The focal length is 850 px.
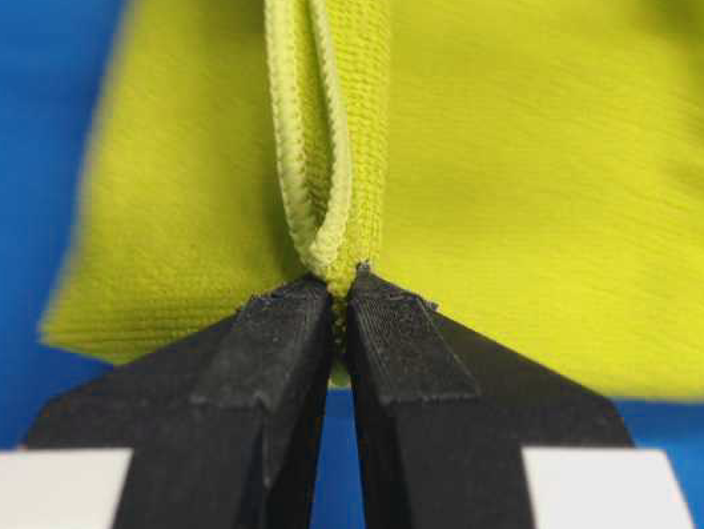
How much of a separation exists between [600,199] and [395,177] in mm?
47

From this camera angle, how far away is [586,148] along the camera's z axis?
7.81 inches

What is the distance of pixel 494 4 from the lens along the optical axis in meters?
0.210

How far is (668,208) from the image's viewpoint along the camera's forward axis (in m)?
0.194

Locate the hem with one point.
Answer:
[340, 148]

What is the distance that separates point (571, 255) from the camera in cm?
18.8

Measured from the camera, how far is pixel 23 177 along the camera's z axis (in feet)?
0.714

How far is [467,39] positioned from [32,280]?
122 mm

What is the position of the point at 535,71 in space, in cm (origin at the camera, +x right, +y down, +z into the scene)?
(4.4, -4.7, 20.6)

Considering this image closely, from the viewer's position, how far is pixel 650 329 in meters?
0.182

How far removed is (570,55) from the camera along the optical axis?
0.682ft

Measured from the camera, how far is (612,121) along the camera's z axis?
0.202 metres

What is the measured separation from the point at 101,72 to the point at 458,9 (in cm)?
9.7

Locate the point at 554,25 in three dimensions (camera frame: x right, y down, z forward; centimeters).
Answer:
(5.0, -5.9, 21.0)
